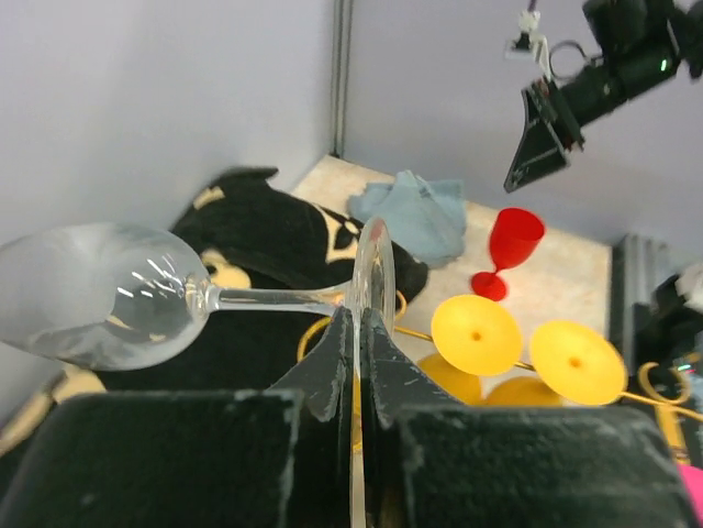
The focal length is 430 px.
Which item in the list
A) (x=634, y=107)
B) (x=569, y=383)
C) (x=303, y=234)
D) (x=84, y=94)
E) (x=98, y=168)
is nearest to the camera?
(x=569, y=383)

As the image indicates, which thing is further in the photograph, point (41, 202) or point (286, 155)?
point (286, 155)

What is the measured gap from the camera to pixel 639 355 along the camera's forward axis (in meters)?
0.74

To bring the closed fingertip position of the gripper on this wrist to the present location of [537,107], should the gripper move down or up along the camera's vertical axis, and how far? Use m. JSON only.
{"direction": "up", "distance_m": 0.194}

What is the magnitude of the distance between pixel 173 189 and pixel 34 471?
0.67m

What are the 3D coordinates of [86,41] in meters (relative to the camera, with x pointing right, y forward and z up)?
(-0.281, 0.440, 0.232)

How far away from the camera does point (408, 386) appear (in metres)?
0.08

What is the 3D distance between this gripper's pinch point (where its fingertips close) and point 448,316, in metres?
0.23

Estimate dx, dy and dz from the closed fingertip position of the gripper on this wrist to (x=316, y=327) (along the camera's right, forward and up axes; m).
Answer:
(-0.053, 0.410, -0.062)

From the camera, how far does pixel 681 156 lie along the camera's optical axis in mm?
825

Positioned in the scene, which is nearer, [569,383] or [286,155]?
[569,383]

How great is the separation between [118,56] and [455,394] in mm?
512

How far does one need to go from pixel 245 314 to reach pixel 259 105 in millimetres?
430

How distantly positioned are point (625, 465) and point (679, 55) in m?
0.56

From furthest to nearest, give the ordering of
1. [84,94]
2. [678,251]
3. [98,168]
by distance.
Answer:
1. [678,251]
2. [98,168]
3. [84,94]

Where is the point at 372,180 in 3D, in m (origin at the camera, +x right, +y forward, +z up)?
(0.038, 1.041, 0.203)

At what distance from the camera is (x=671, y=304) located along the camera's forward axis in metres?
0.67

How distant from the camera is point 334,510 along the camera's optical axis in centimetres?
6.9

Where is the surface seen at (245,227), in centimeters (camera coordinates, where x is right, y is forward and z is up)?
(-15.6, 60.0, 5.2)

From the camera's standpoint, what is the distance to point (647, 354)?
2.407ft

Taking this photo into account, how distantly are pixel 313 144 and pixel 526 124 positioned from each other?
0.62 m

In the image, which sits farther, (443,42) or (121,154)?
(443,42)

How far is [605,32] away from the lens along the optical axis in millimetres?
444

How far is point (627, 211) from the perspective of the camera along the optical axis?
940 millimetres

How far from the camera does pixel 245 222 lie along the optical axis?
60.6 centimetres

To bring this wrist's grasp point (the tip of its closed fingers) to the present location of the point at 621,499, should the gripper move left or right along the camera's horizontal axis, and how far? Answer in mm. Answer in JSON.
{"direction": "right", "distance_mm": 17}

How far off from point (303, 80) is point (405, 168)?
35.7 centimetres
